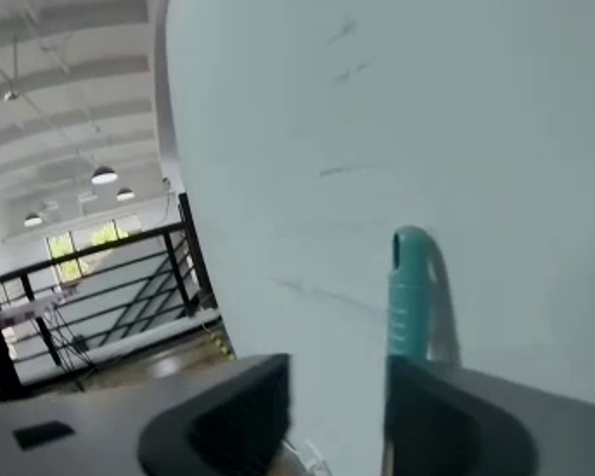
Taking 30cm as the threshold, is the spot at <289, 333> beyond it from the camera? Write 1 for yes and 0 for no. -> 1
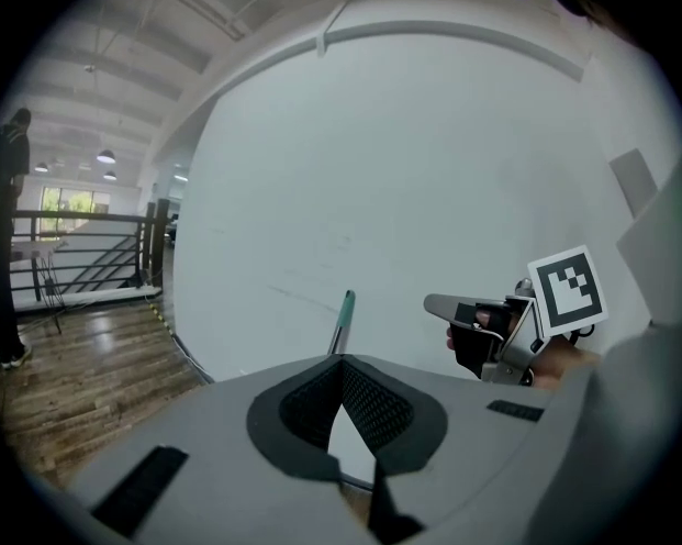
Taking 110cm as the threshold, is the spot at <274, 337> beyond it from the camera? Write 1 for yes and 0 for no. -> 0
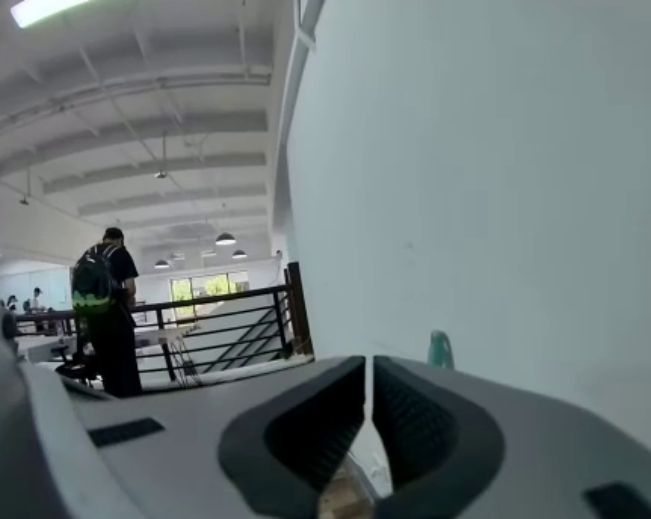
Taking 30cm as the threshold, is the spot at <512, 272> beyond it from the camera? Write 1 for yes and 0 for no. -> 0
